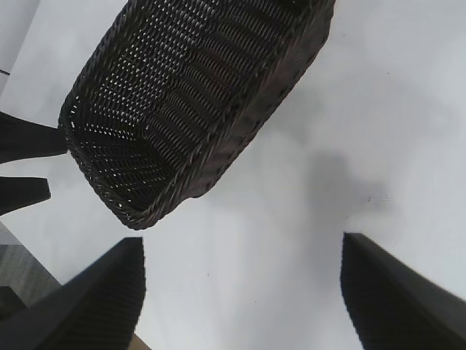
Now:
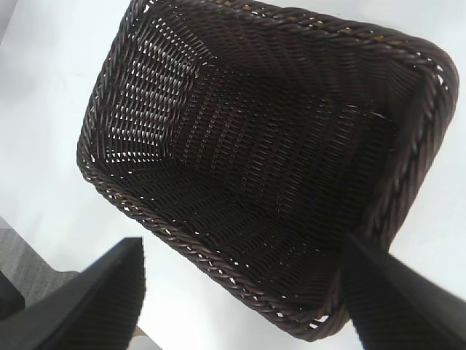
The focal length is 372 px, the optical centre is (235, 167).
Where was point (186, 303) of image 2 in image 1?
[194, 320]
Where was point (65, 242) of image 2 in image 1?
[74, 258]
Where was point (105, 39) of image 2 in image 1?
hidden
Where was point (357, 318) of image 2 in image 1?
on the gripper
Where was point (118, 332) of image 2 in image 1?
on the gripper
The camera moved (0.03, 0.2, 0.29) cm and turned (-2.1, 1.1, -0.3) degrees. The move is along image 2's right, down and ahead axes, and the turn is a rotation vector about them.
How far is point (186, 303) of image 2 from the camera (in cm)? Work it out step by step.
Match in image 1: (194, 320)
Lens distortion: small
With the camera's turn undone = (194, 320) rotated by (2.1, -1.1, 0.3) degrees = (187, 304)
Shift in x = 187 − 186 = 1 px, too small to triangulate
Depth by eye ≈ 37.7 cm
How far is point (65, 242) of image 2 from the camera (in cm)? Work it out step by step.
Match in image 1: (74, 258)
Lens distortion: small
With the camera's turn undone = (74, 258) rotated by (2.1, -1.1, 0.3) degrees = (66, 244)
Shift in y = 244 − 242 = 2 px, too small to triangulate
Depth by eye ≈ 47.3 cm
